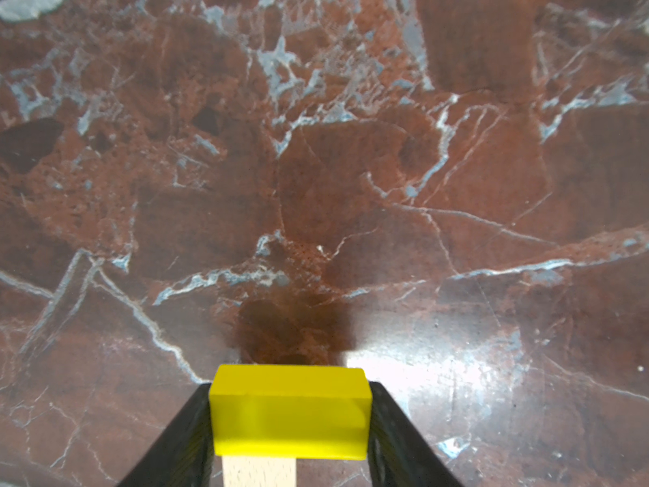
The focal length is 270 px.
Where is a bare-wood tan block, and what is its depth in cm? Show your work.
Position in the image: (259, 471)
Edges: (222, 471), (296, 471)
Apparent span = 296 - 222 = 74 px
True span ≈ 2.9 cm
Distance = focal length · true span / apparent span = 270 · 2.9 / 74 = 10.6 cm
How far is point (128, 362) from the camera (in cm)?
11.7
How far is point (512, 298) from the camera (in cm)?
10.4
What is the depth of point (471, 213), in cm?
9.8
